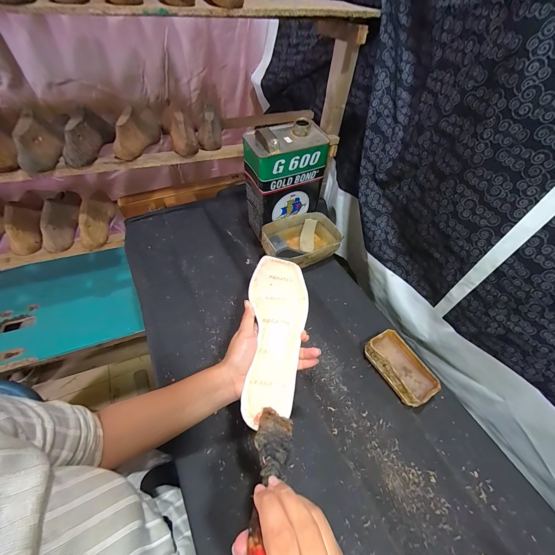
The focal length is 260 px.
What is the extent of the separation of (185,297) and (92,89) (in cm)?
61.3

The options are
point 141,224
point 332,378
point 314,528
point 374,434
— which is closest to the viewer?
point 314,528

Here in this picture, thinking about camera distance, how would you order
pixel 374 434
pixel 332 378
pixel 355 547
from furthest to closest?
1. pixel 332 378
2. pixel 374 434
3. pixel 355 547

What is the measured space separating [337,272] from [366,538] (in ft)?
1.50

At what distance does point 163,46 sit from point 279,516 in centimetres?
96.3

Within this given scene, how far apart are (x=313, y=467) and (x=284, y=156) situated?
1.772 feet

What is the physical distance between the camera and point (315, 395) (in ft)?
1.51

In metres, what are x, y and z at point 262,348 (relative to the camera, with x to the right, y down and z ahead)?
(-0.020, 0.093, 0.339)

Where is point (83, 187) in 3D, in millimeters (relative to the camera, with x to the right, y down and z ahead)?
(-596, -274, 785)

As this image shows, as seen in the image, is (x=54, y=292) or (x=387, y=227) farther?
(x=54, y=292)

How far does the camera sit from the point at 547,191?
39.9 centimetres

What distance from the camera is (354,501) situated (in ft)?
1.20

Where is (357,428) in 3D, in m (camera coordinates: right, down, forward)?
(0.138, 0.263, 0.445)

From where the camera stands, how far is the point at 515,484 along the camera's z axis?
394 millimetres

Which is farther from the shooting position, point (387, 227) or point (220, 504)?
point (387, 227)

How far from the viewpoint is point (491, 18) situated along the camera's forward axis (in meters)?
0.39

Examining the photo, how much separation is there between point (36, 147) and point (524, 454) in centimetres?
123.2

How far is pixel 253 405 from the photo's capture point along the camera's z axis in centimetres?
30.6

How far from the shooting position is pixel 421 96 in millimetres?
548

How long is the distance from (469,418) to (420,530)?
188 mm

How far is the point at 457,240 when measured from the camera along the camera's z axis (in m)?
0.53

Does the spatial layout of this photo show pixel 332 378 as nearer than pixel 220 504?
No

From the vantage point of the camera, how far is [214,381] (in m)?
0.31
